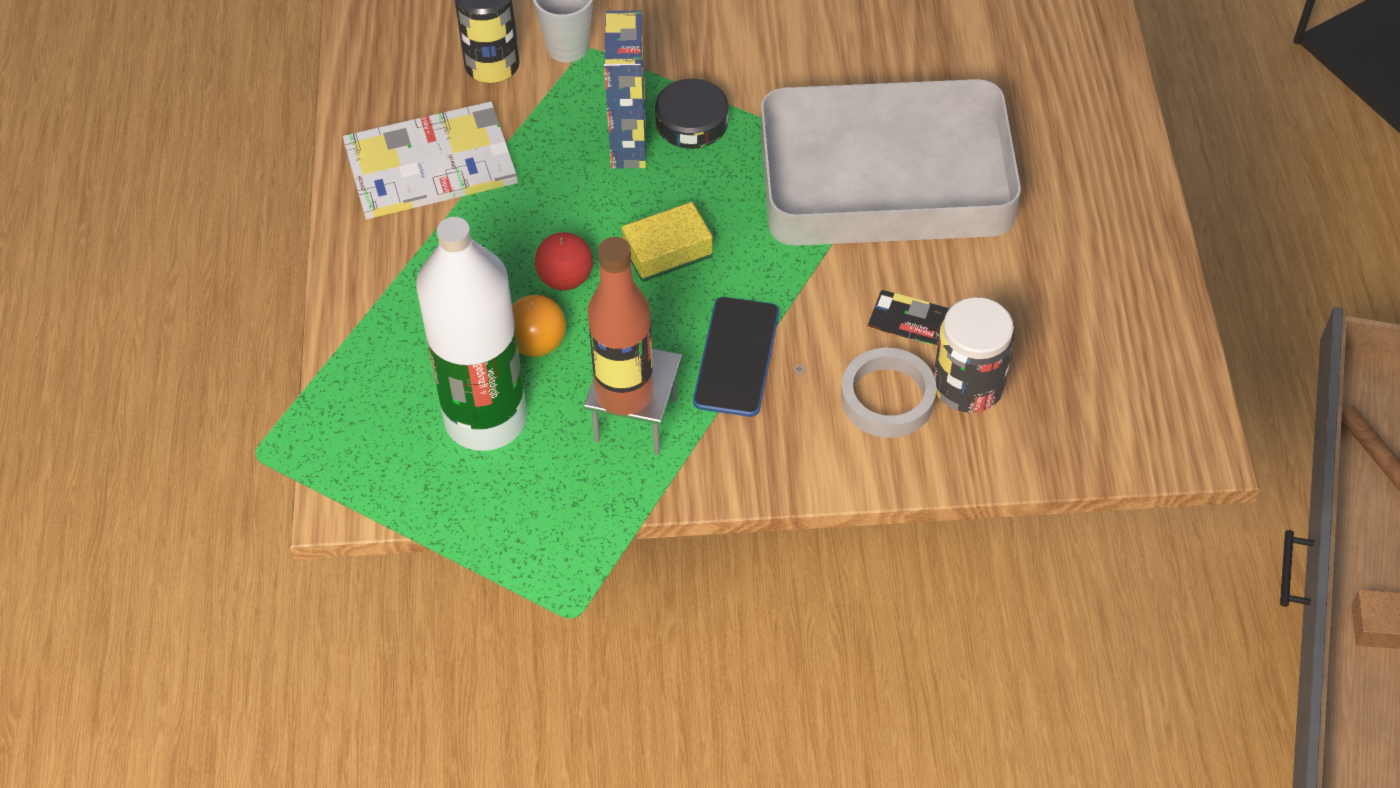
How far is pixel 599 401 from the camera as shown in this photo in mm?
2067

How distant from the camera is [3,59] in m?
3.400

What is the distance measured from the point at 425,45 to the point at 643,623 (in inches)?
33.15

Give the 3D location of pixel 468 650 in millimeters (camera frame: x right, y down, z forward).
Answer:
(-314, 348, 2767)

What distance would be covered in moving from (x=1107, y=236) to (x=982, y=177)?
15.8 centimetres

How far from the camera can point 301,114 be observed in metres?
3.324

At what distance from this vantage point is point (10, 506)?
9.528ft

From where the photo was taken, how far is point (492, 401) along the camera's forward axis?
2062mm

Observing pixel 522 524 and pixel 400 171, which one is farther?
pixel 400 171

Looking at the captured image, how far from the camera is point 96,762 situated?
2.679 metres

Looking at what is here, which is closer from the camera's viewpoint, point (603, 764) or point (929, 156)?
point (929, 156)

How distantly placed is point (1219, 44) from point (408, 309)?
1.726 meters

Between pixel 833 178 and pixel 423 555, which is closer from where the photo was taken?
pixel 833 178

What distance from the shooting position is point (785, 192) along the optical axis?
7.616ft

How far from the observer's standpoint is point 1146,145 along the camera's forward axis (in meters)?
2.363

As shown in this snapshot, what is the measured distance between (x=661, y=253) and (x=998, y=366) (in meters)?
0.395

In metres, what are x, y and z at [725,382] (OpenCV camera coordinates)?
(0.027, -0.012, 2.167)

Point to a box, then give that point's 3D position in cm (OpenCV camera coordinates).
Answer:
[625, 88], at (-8.2, -33.5, 223.8)

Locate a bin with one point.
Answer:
(888, 162)
